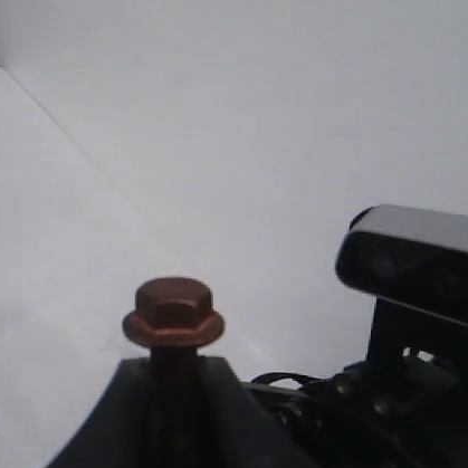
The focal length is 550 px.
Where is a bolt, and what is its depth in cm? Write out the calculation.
Position in the image: (173, 315)
Edge pixels: (131, 312), (217, 312)
Apparent size = 217 - 131 = 86 px
Actual size ≈ 1.8 cm
Depth = focal length · actual size / apparent size = 550 · 1.8 / 86 = 11.5 cm
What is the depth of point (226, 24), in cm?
58.8
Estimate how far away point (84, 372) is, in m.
0.482
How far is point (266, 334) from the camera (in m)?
0.689
